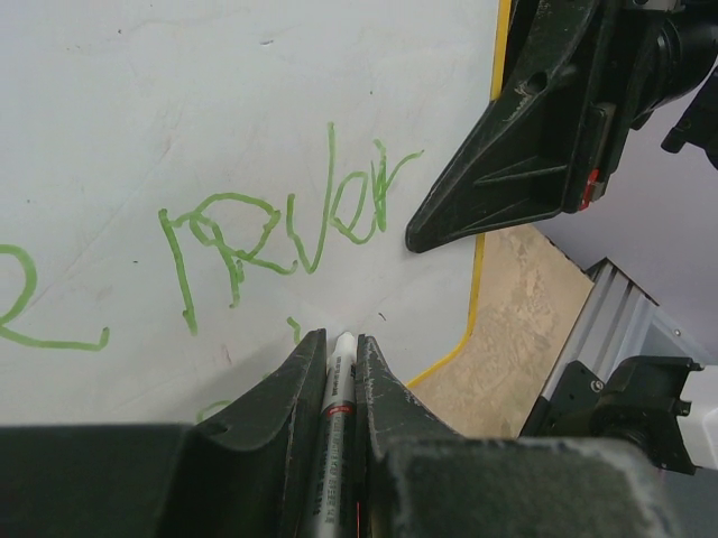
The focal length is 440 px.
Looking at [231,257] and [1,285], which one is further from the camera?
[231,257]

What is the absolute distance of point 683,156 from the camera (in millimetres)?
489

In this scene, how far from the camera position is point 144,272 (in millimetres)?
125

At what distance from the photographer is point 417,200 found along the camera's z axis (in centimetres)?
18.3

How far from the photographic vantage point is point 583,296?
0.591 metres

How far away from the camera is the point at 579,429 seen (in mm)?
398

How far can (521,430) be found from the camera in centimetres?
45.0

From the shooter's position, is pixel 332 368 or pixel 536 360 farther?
pixel 536 360

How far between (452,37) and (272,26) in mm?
71

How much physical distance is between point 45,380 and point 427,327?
0.163 meters

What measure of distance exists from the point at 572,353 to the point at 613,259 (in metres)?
0.180

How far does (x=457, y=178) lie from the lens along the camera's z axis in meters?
0.179

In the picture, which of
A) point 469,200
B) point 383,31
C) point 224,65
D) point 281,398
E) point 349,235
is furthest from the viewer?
point 469,200

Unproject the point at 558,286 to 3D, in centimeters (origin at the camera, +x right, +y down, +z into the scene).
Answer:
(25.5, 1.9, 57.9)

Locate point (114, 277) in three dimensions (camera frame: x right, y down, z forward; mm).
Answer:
(-70, 1, 121)

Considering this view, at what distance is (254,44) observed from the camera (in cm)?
11.8

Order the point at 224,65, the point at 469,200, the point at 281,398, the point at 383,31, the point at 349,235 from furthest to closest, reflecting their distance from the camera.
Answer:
1. the point at 469,200
2. the point at 349,235
3. the point at 383,31
4. the point at 224,65
5. the point at 281,398

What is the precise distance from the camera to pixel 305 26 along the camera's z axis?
12.4 cm

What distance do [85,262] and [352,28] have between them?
10.2cm

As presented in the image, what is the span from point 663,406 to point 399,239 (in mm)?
274

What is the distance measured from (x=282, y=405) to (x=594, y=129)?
0.173 m

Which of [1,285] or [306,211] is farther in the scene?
[306,211]

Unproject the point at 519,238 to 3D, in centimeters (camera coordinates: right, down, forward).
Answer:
(20.9, -4.6, 59.5)
